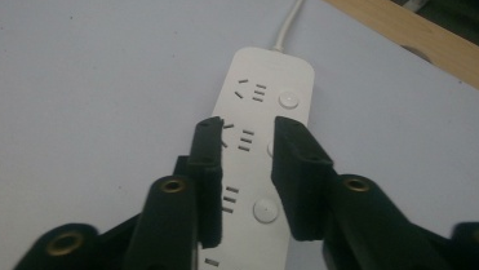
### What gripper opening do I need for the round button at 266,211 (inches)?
The round button at 266,211: about 0.5 inches.

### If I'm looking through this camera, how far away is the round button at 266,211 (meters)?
Estimated at 0.160 meters.

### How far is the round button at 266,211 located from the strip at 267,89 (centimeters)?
About 8.9 centimeters apart.

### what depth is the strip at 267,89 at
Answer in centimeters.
20.6 centimeters from the camera.

